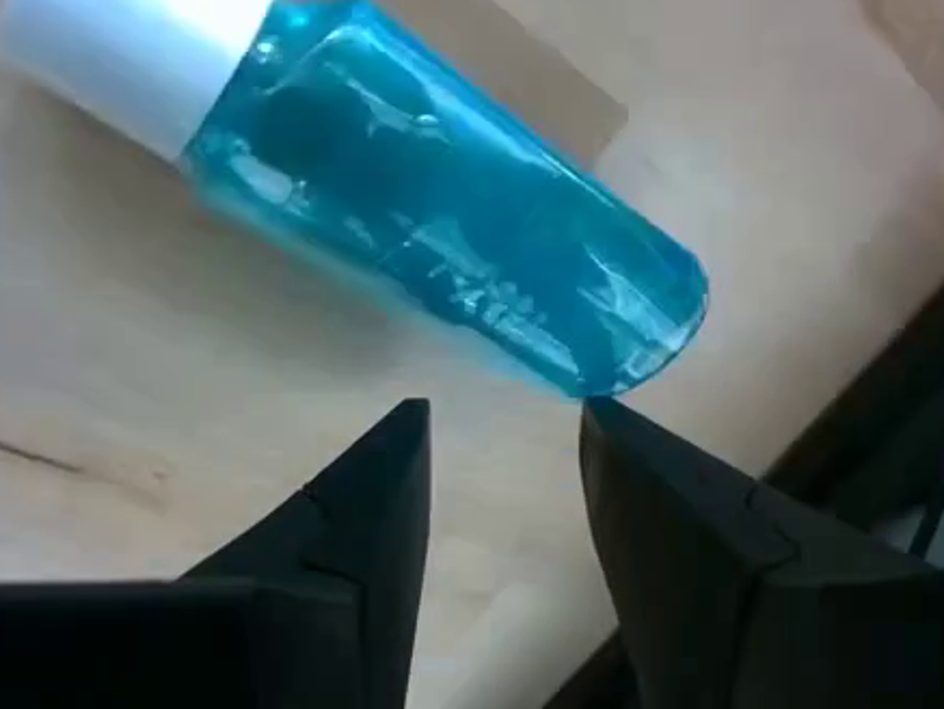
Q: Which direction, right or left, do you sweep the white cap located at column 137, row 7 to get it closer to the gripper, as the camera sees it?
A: right
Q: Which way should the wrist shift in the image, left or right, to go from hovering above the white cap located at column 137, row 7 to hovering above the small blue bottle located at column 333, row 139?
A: right
